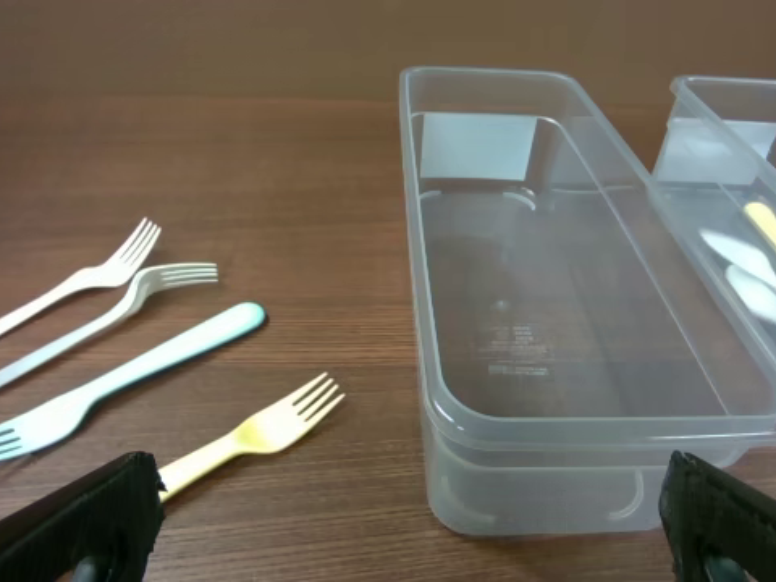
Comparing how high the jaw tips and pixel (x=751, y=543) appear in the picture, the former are higher.
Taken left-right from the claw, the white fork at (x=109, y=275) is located 19.8 cm left.
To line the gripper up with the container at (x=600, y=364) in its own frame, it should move 11.1 cm right and 10.3 cm down.
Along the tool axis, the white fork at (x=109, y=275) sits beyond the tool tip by 23.7 cm.
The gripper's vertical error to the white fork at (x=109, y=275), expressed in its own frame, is 6.7 cm down.
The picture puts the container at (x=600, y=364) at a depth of 31.2 cm.
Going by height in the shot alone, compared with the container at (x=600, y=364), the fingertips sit lower.
